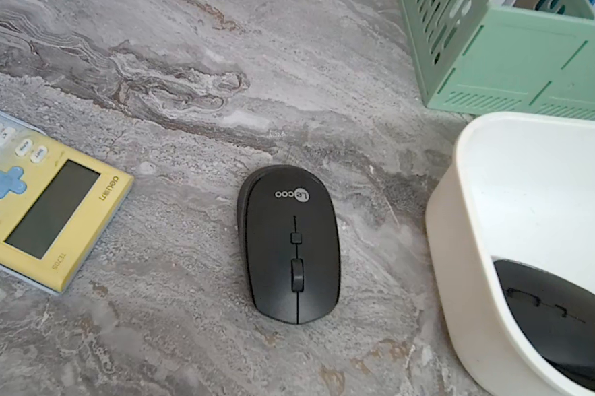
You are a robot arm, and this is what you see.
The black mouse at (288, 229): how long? 8.9 cm.
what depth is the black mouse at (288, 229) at 25.7 cm.
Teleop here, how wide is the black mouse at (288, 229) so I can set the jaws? 5.6 cm.
